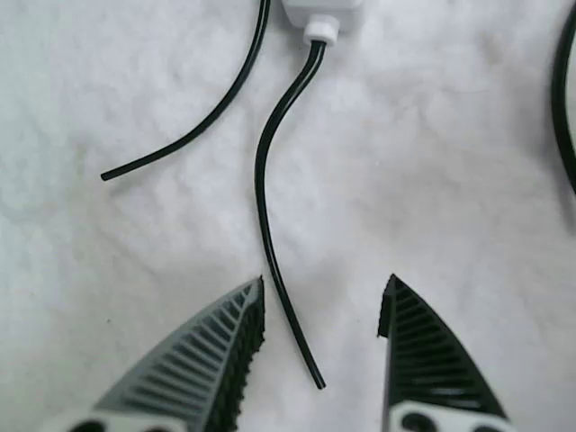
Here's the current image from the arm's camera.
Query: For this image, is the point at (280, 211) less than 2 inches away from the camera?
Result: no
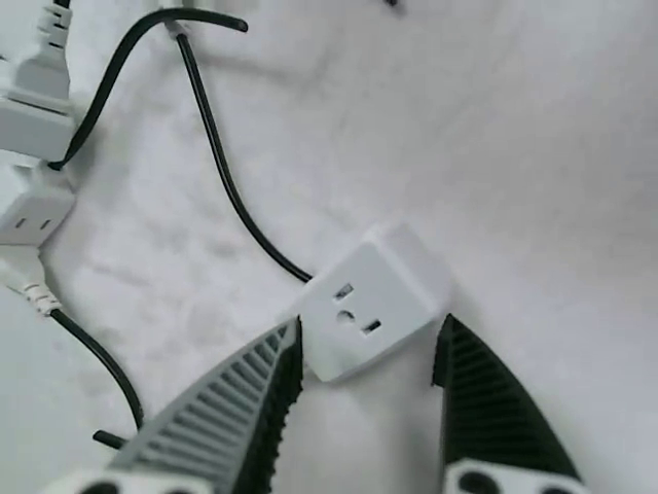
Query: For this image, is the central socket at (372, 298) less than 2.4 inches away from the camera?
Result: no
